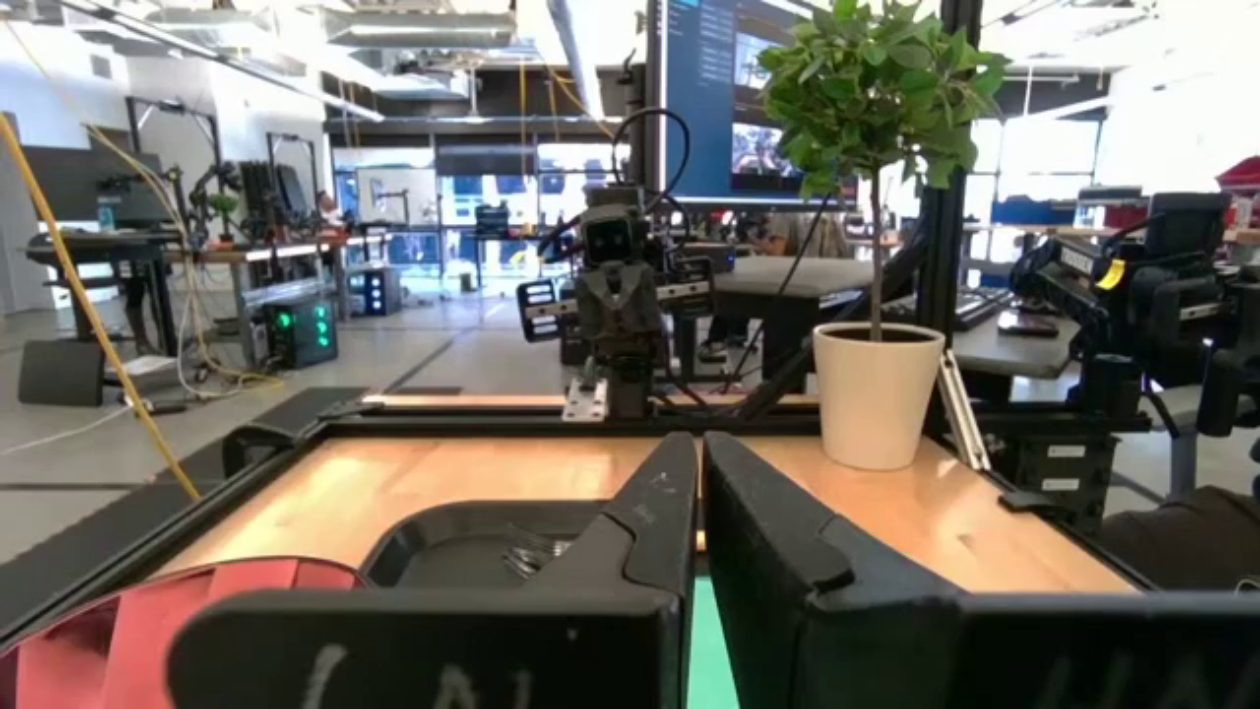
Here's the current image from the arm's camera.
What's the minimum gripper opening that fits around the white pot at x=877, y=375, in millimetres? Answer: Around 109 mm
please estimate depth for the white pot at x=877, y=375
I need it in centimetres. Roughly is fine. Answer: Around 63 cm
